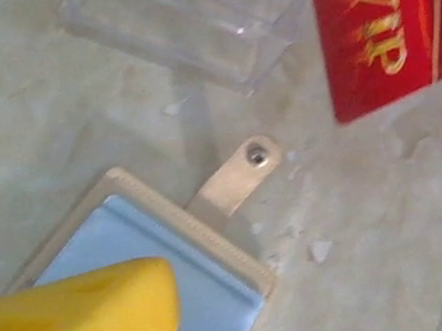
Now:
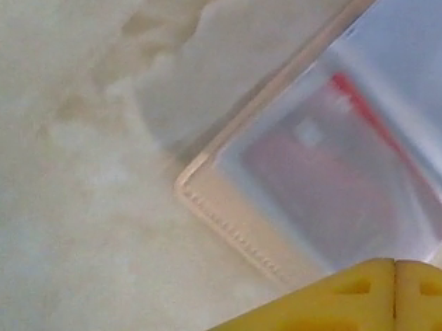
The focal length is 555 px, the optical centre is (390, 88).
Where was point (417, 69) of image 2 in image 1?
hidden
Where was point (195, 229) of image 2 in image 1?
out of view
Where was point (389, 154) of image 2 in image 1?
out of view
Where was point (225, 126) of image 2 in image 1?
out of view
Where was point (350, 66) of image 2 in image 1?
out of view
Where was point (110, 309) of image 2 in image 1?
out of view
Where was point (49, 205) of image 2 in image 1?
out of view
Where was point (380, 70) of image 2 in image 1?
out of view
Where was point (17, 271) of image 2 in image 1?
out of view
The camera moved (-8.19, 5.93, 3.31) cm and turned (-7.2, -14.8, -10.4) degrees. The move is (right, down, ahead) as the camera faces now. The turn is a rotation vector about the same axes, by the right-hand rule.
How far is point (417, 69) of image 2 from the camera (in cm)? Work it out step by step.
In image 1: hidden, so can't triangulate
Depth ≈ 24.1 cm
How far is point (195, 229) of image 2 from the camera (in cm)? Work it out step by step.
In image 1: out of view, so can't triangulate
Depth ≈ 20.2 cm
